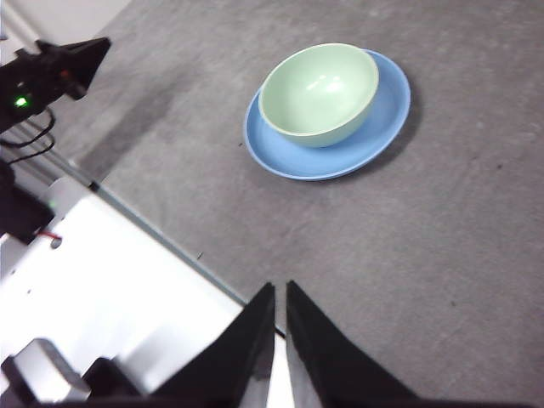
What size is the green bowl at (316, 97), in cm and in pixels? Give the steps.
True size ≈ 13.4 cm
Edge pixels: (288, 139), (351, 45)
Size in the image = sqrt((351 - 288)^2 + (139 - 45)^2) = 113 px
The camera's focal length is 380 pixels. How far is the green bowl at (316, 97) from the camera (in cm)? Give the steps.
Distance from the camera = focal length * true size / size in the image = 380 * 13.4 / 113 = 45.1 cm
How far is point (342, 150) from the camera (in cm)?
44.2
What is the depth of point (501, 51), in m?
0.446
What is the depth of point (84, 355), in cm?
42.3
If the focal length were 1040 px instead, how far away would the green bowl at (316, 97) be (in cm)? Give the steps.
Distance from the camera = focal length * true size / size in the image = 1040 * 13.4 / 113 = 123.3 cm
